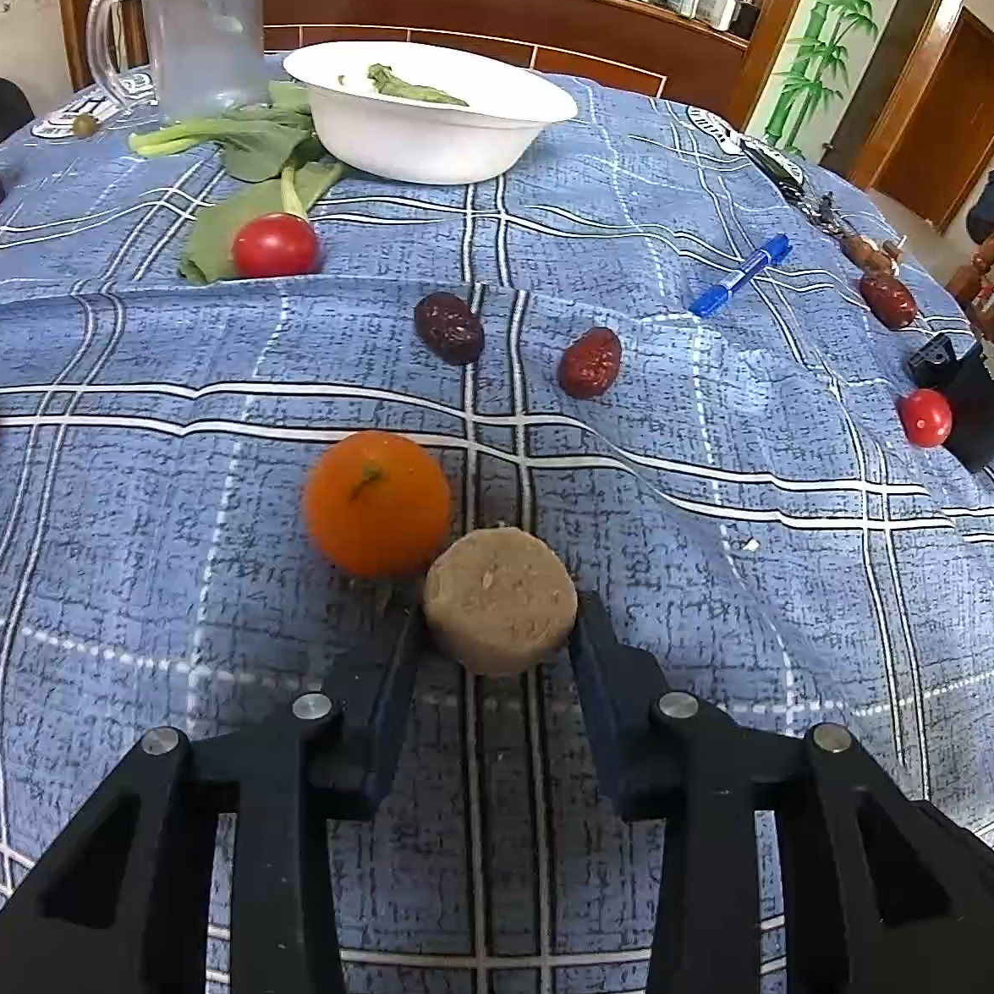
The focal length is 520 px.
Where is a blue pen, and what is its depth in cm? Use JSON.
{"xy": [772, 253], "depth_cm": 25.4}
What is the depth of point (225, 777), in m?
0.061
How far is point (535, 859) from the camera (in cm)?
9.8
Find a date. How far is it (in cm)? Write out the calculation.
Location: (589, 367)
Opposite edges: (571, 344), (611, 384)
Apparent span = √((611 − 571)² + (384 − 344)²) = 57 px
Actual span ≈ 1.9 cm
Distance from the camera = focal length × actual span / apparent span = 520 × 1.9 / 57 = 17.3 cm
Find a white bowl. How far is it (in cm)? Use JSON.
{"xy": [381, 134], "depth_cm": 19.3}
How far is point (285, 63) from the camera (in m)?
0.177
